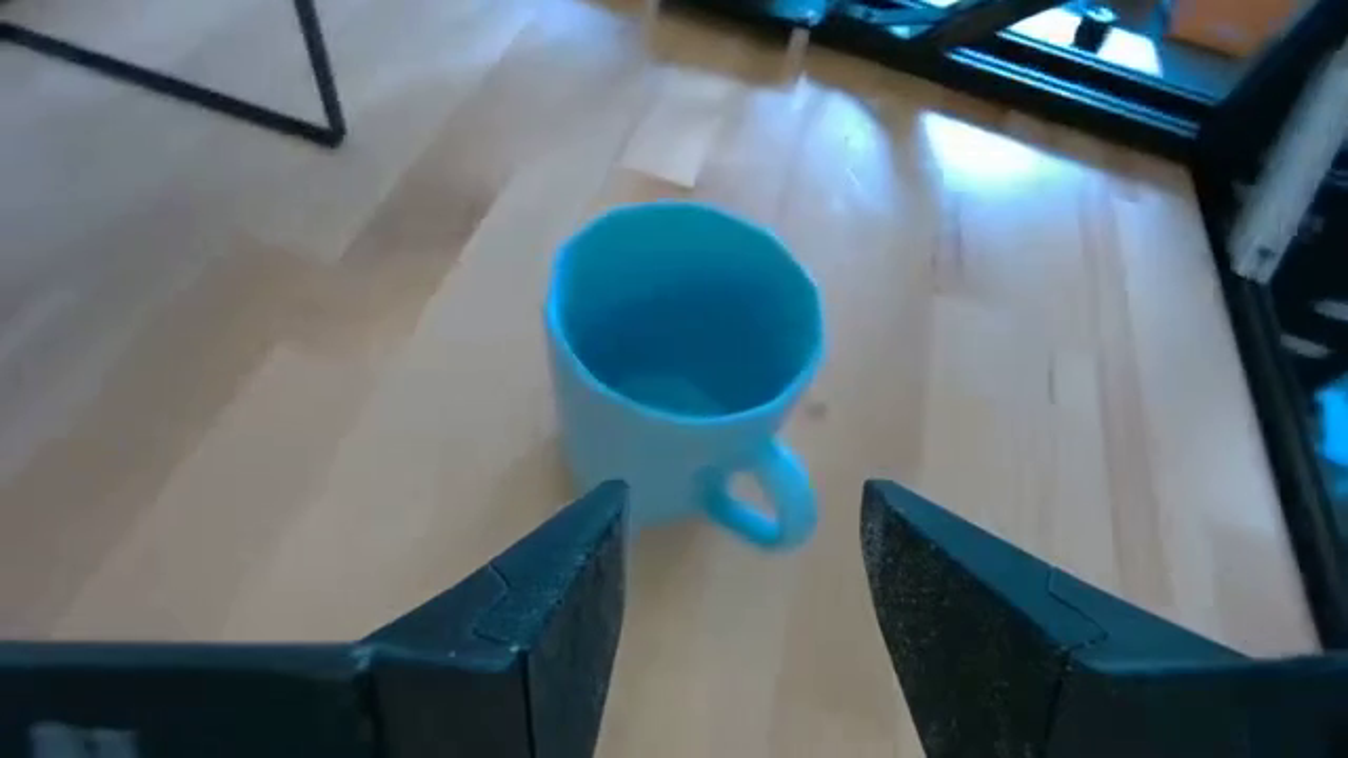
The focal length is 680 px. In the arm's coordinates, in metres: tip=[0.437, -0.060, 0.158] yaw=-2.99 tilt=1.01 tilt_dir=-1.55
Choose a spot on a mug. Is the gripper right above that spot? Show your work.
Mug: at (685, 390)
Where the gripper would land: (616, 713)
Gap right in the picture ≈ 0.021 m
Gap up in the picture ≈ 0.130 m
Picture right, in the arm's axes = (cos(yaw), sin(yaw)) = (cos(-2.99), sin(-2.99)) = (-0.989, -0.151)
Picture up, in the arm's axes = (-sin(yaw), cos(yaw)) = (0.151, -0.989)
Move = gap right × picture right + gap up × picture up = 0.021 × (-0.989, -0.151) + 0.130 × (0.151, -0.989) = (-0.001, -0.132) m
New position = tip + move = (0.437, -0.060) + (-0.001, -0.132) = (0.436, -0.192) m
Length of the move = √((-0.001)² + (-0.132)²) = 0.132 m
Lined up (within 0.02 m)? 0.132 ≥ 0.02, so no
